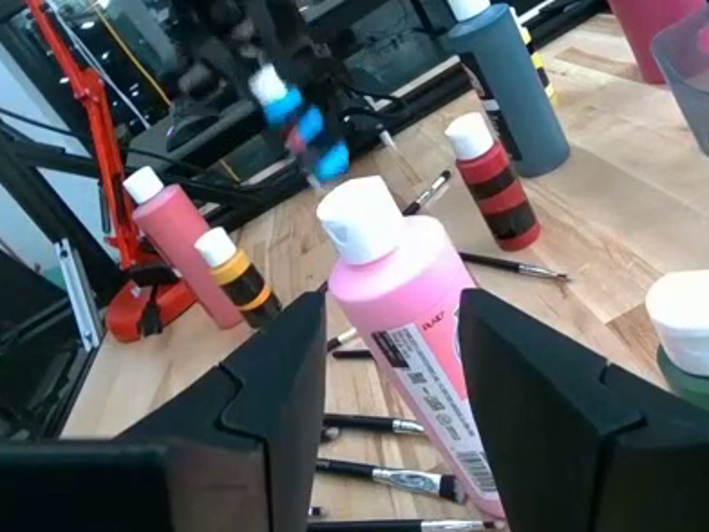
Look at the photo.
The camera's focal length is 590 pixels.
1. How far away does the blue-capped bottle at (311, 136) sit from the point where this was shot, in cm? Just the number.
48
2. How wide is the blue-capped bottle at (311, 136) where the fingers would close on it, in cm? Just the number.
4
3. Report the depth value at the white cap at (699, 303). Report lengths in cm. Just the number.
17
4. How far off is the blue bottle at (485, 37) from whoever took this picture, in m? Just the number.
0.44
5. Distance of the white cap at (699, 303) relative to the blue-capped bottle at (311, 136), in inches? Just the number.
14
